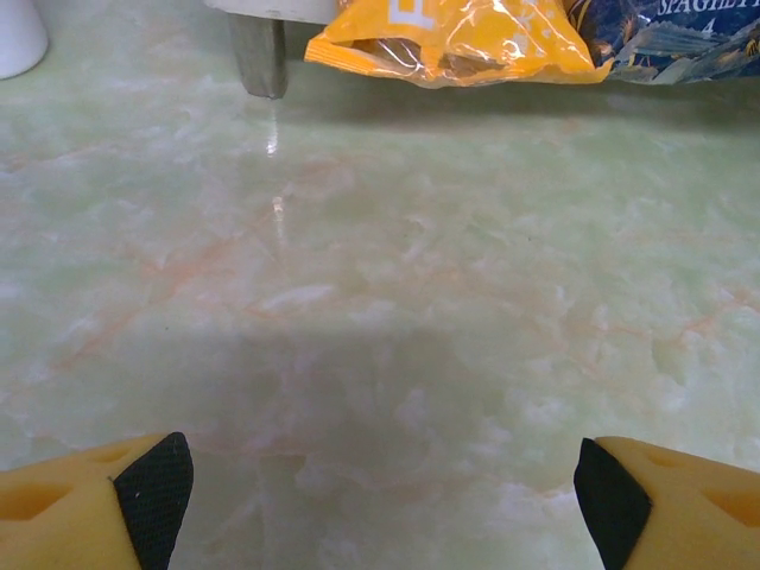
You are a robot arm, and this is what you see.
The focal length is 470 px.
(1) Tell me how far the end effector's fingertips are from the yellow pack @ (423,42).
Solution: About 11cm straight-line.
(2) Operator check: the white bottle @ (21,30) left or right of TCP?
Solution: The answer is left.
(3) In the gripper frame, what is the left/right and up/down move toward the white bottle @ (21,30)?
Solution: It's 17cm to the left and 7cm up in the gripper's frame.
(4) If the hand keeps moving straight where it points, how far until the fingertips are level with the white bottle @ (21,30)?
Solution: 17cm.
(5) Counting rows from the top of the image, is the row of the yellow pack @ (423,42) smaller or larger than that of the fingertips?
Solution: The row number is smaller for the yellow pack @ (423,42).
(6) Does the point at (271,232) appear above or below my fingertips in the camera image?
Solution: The point at (271,232) appears above the fingertips in the camera image.
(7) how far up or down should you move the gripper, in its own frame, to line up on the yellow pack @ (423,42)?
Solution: The up/down offset of the yellow pack @ (423,42) from the tool axis, in gripper coordinates, is 7cm up.
